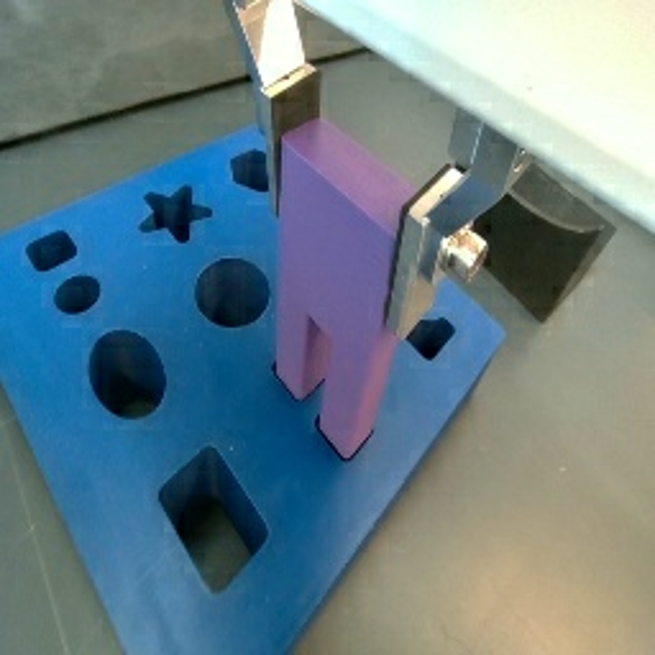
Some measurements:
**Question:** Depth estimate for the spot at pixel (x=487, y=149), please. No need to be exact.
**Answer:** 0.09 metres

**Question:** Can you tell me whether the spot at pixel (x=213, y=254) or the spot at pixel (x=594, y=106) is closer to the camera?
**Answer:** The spot at pixel (x=594, y=106)

**Question:** From where the camera is, is the spot at pixel (x=118, y=218) the more distant one compared to the spot at pixel (x=175, y=49)? (Y/N)
**Answer:** N

**Question:** From the camera, how far is the spot at pixel (x=576, y=410)? No need to be exact.
**Answer:** 0.29 metres

**Question:** How far does the spot at pixel (x=594, y=106) sit from the spot at pixel (x=487, y=149)? No need to be exact.
**Answer:** 0.03 metres

